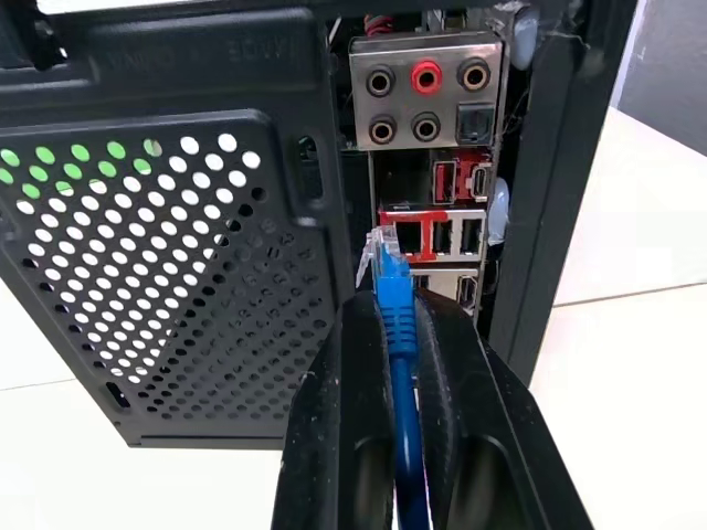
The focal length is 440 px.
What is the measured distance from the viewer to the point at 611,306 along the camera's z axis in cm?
26.3

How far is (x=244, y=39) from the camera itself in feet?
0.321

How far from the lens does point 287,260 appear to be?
138 mm

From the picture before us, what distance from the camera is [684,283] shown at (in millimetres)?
272

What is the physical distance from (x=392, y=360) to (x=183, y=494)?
0.552 feet

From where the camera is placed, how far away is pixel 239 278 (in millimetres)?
144

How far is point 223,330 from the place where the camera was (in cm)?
16.1

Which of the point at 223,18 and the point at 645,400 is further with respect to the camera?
the point at 645,400

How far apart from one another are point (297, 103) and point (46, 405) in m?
0.241

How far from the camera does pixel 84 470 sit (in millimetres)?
213

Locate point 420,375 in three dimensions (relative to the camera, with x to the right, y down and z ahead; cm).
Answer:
(1.3, 2.0, 7.9)

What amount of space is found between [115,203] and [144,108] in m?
0.032

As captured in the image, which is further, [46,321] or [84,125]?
[46,321]

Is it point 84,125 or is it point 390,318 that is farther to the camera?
point 84,125

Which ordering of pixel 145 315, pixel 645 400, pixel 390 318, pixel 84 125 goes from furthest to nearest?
1. pixel 645 400
2. pixel 145 315
3. pixel 84 125
4. pixel 390 318

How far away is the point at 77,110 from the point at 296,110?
2.22 inches

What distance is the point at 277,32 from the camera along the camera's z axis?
0.318 ft

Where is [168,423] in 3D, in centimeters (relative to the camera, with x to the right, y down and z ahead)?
(-8.3, 7.4, 20.0)

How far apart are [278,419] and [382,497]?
0.143m

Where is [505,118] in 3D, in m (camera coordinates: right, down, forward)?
(0.040, -0.038, 0.113)

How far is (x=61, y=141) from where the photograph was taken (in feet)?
0.379

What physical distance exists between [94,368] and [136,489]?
0.069 metres

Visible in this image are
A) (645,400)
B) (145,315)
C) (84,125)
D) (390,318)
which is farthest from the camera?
(645,400)
